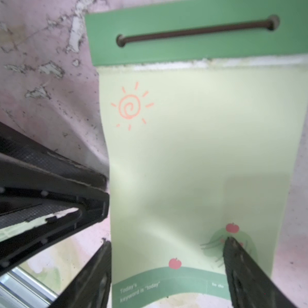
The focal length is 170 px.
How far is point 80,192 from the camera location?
9.2 cm

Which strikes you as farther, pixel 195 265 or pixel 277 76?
pixel 195 265

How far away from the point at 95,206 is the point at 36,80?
85mm

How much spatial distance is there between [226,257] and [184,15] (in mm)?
109

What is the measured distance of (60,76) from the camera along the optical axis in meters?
0.111

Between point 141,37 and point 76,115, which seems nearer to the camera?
point 141,37

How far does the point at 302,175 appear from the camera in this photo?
83 mm

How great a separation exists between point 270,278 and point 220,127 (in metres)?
0.096

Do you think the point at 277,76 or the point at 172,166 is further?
the point at 172,166

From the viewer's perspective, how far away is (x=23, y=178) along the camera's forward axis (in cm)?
7.7

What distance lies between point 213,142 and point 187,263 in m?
0.070

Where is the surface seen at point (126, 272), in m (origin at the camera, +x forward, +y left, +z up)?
(0.106, 0.016, -0.066)

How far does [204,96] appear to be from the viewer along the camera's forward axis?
7.5 centimetres

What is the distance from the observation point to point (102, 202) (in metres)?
0.102

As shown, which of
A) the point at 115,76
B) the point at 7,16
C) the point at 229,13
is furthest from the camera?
the point at 7,16

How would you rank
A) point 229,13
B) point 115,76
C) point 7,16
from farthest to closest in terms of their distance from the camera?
1. point 7,16
2. point 115,76
3. point 229,13

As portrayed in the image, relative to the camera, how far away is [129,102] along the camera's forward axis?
0.084m

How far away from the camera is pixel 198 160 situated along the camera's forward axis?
0.085 meters

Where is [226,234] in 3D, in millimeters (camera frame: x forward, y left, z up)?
(92, -40, -41)

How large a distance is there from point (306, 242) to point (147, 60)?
123 mm

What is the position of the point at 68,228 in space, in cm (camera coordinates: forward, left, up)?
(9.8, 4.6, -3.7)

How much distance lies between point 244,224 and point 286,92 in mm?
62

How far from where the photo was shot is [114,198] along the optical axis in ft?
0.342
